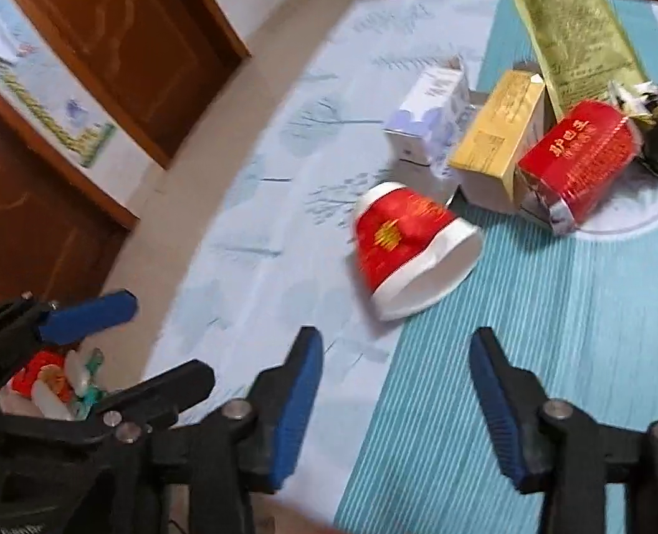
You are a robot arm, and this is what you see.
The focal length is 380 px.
Which one's further back, pixel (164, 116) or pixel (252, 233)?
(A) pixel (164, 116)
(B) pixel (252, 233)
A
Please tell me the depth of pixel (505, 427) as seen from the camera.
(A) 38 millimetres
(B) 19 millimetres
(C) 76 millimetres
C
Which is the more distant of pixel (557, 508) and pixel (300, 42)?
(A) pixel (300, 42)
(B) pixel (557, 508)
A
please estimate depth for pixel (77, 203)
(A) 875 millimetres
(B) 485 millimetres
(C) 1582 millimetres
C
i need the depth for pixel (402, 317)
(A) 67 millimetres
(B) 273 millimetres
(C) 135 millimetres
(D) 552 millimetres
B
Distance, pixel (164, 116) to pixel (77, 203)?
(A) 486 millimetres
(B) 719 millimetres
(C) 329 millimetres
B
Pixel (402, 317) to pixel (252, 233), how far?
(A) 393 millimetres
(B) 180 millimetres
(C) 121 millimetres
(D) 266 millimetres
B
